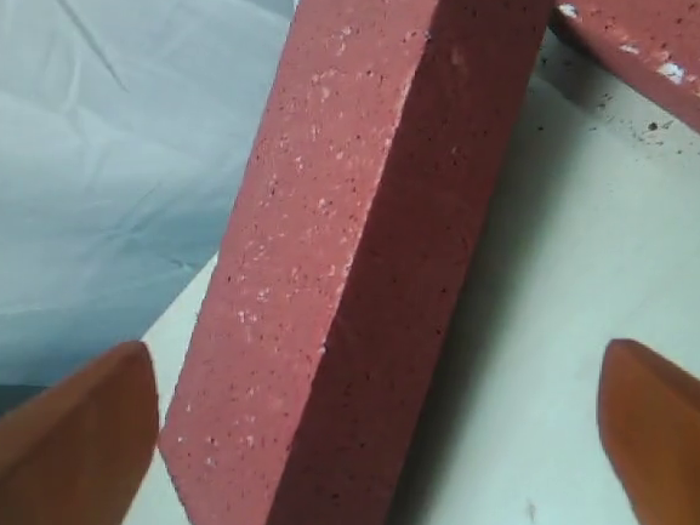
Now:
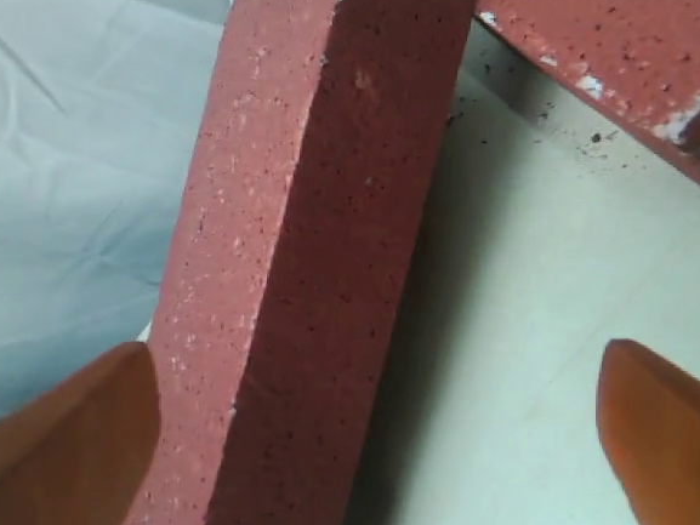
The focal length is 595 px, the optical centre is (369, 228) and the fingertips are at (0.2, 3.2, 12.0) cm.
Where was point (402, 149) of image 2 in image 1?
[483, 123]
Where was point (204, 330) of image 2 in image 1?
[282, 283]
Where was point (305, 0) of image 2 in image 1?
out of view
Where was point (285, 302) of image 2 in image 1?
[375, 253]
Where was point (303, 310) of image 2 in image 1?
[389, 263]
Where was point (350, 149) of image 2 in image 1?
[441, 119]
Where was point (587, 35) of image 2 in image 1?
[669, 28]
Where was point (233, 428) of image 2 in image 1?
[321, 365]
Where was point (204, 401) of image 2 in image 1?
[285, 345]
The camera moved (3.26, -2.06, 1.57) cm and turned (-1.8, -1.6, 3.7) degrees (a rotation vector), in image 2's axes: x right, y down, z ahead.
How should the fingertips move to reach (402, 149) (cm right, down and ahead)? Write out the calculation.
In image 1: (483, 123)
Lens distortion: small
Without the rotation = (483, 123) rotated by (1.8, 1.6, -3.7) degrees = (493, 95)
Disparity in x = 493 - 402 = 91 px
Pixels from centre = 493 - 369 = 124 px
Depth = (focal length * move right - pixels from centre * move ahead) / disparity = (595 * 3.26 - 124 * 1.57) / 91 = (1939.7 - 194.68) / 91 = 1745.02 / 91 = 19.2 cm
Right of the camera = (x - centre x) * depth / focal length = (402 - 369) * 19.2 / 595 = 1.1 cm
Down from the camera = (y - centre y) * depth / focal length = (149 - 228) * 19.2 / 595 = -2.5 cm
From the fingertips = (right, down, depth) - fingertips = (1.1, -2.5, 19.2) - (0.2, 3.2, 12.0) = (0.9, -5.7, 7.2) cm
Between the fingers? no
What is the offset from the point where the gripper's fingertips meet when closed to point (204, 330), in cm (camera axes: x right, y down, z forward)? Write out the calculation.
In image 1: (282, 283)
Lens distortion: small
Without the rotation = (282, 283) rotated by (1.8, 1.6, -3.7) degrees = (302, 269)
Disparity in x = 302 - 204 = 98 px
Pixels from centre = 302 - 369 = -67 px
Depth = (focal length * move right - pixels from centre * move ahead) / disparity = (595 * 3.26 - (-67) * 1.57) / 98 = (1939.7 - (-105.19)) / 98 = 2044.89 / 98 = 20.9 cm
Right of the camera = (x - centre x) * depth / focal length = (204 - 369) * 20.9 / 595 = -5.8 cm
Down from the camera = (y - centre y) * depth / focal length = (330 - 228) * 20.9 / 595 = 3.6 cm
From the fingertips = (right, down, depth) - fingertips = (-5.8, 3.6, 20.9) - (0.2, 3.2, 12.0) = (-6.0, 0.4, 8.9) cm
Between the fingers? no
